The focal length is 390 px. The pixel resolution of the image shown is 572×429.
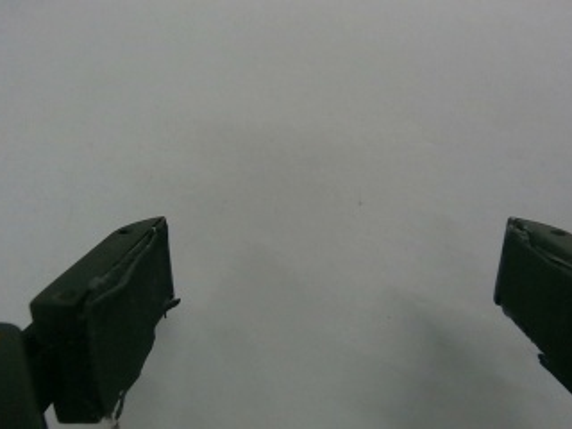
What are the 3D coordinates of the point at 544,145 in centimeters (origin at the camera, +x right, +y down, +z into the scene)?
(10.7, -2.9, 15.7)

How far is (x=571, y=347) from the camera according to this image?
0.070 m

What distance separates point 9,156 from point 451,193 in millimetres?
166

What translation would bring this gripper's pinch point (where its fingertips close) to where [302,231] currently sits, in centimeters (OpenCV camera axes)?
(-0.7, -0.1, 2.4)

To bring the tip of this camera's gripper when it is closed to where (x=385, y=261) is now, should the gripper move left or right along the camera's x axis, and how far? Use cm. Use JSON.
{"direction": "right", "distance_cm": 2.1}

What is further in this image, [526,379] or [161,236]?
[526,379]

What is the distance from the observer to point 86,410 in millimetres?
65

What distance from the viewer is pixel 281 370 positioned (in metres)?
0.113

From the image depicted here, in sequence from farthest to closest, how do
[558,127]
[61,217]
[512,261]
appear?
[558,127]
[61,217]
[512,261]

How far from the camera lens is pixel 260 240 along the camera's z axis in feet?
0.439

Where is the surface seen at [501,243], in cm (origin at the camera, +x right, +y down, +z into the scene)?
(7.6, 1.0, 13.4)

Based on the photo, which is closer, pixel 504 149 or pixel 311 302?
pixel 311 302

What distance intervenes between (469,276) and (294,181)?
70mm

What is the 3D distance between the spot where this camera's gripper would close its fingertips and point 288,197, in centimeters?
3.5

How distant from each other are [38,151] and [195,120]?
0.060 metres

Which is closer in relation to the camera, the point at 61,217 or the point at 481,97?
the point at 61,217

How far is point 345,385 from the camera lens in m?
0.111

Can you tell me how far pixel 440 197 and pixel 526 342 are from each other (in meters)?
0.056

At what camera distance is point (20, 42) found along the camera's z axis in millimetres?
181

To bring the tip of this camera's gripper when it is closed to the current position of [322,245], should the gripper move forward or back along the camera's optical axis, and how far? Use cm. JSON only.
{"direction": "forward", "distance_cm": 2.1}

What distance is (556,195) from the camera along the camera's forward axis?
0.145 metres

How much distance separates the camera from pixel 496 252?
0.133 m

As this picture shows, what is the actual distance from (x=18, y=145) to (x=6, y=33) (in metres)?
0.073

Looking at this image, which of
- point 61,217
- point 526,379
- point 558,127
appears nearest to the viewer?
point 526,379

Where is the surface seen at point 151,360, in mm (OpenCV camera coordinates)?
(-39, 42, 114)

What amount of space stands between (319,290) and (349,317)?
13 mm

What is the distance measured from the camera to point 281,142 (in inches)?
6.12
